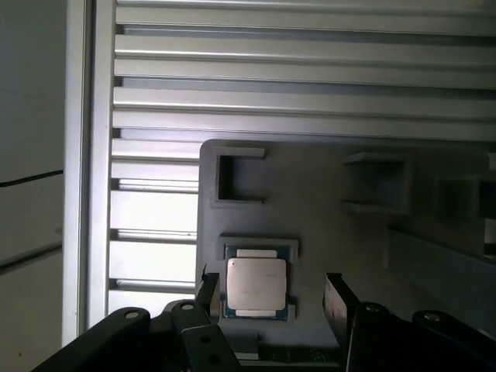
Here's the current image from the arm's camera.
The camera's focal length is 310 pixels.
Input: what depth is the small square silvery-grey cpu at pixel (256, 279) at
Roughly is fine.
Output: 22 centimeters
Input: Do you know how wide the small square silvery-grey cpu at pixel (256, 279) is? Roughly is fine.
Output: 4 centimeters
